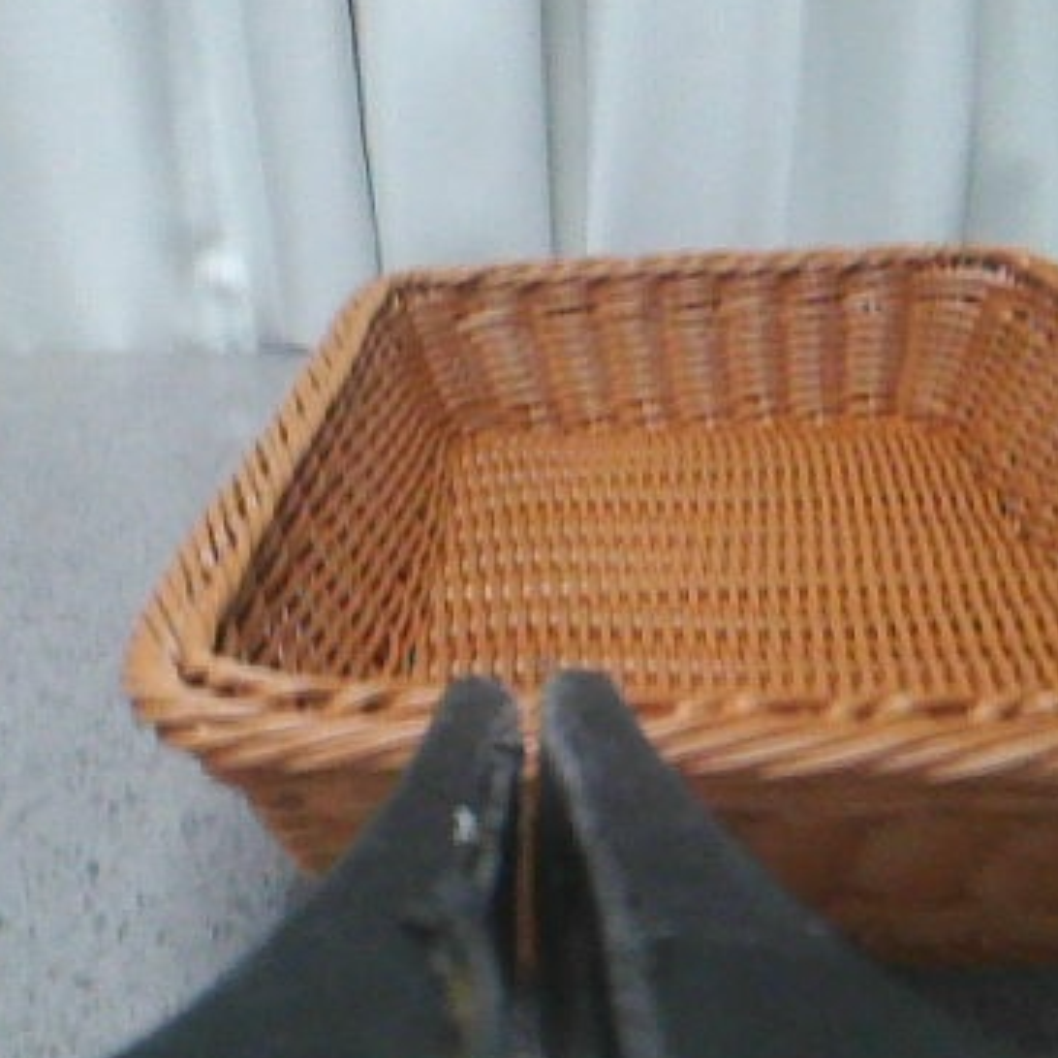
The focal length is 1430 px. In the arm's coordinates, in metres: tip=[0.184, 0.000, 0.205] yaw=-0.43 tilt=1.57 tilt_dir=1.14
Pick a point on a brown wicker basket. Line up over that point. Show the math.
Brown wicker basket: pixel (1024, 629)
Spot straight below the gripper: below the picture
Error right in the picture ≈ 0.129 m
Error up in the picture ≈ 0.217 m
Picture right, in the arm's axes = (cos(yaw), sin(yaw)) = (cos(-0.43), sin(-0.43)) = (0.909, -0.417)
Picture up, in the arm's axes = (-sin(yaw), cos(yaw)) = (0.417, 0.909)
Move = error right × picture right + error up × picture up = 0.129 × (0.909, -0.417) + 0.217 × (0.417, 0.909) = (0.208, 0.143) m
Target = tip + move = (0.184, 0.000) + (0.208, 0.143) = (0.392, 0.143) m
Distance to move = √(0.208² + 0.143²) = 0.252 m
Lined up already (within 0.02 m)? 0.252 ≥ 0.02, so no
